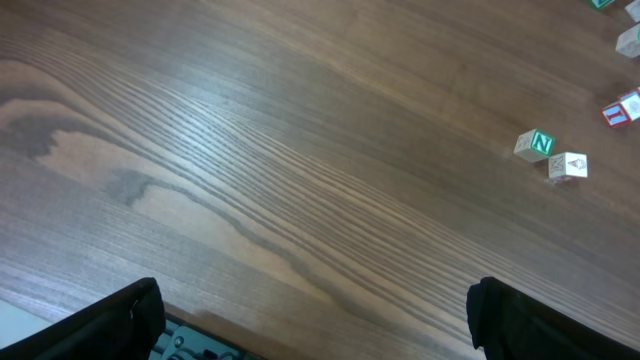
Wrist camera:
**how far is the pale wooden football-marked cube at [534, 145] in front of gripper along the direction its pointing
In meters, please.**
Still 0.317 m.

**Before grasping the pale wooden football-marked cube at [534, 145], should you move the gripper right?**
yes

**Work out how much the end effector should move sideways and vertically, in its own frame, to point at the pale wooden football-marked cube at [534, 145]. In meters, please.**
Shift 0.271 m right and 0.068 m down.

